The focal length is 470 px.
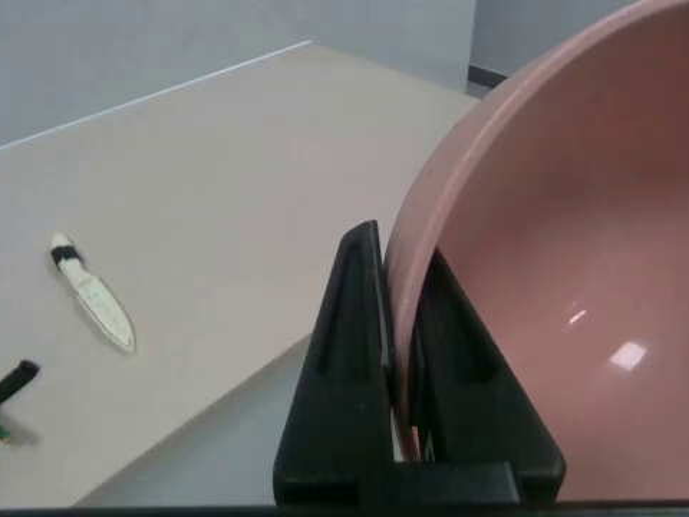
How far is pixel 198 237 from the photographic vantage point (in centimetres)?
52.5

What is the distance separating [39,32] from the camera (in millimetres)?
674

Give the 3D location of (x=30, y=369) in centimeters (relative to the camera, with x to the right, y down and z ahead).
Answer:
(-25.9, 9.2, 38.8)

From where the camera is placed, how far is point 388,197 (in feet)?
1.912

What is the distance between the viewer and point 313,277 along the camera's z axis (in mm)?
471

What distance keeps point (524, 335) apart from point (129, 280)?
1.385ft

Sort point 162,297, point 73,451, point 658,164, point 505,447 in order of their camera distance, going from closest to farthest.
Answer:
point 505,447, point 658,164, point 73,451, point 162,297

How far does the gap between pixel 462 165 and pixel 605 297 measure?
4.00 inches

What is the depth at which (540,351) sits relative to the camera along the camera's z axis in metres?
0.153

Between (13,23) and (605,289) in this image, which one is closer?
(605,289)

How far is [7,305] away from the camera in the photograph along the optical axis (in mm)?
450

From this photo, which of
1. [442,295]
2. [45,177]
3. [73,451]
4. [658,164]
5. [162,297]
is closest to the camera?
[442,295]

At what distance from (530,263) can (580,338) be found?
32 mm

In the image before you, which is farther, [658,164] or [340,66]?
[340,66]

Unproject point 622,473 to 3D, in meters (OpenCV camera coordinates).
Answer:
(0.085, 0.066, 0.140)

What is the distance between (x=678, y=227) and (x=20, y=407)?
440 millimetres

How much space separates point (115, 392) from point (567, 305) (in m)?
0.351

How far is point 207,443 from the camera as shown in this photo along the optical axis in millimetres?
430

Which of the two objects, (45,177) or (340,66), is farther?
(340,66)

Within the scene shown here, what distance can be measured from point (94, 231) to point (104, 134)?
0.262 metres

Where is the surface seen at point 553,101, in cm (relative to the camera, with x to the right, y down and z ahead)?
(5.4, -4.1, 12.1)

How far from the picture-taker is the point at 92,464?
331mm

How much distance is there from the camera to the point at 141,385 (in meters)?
0.379
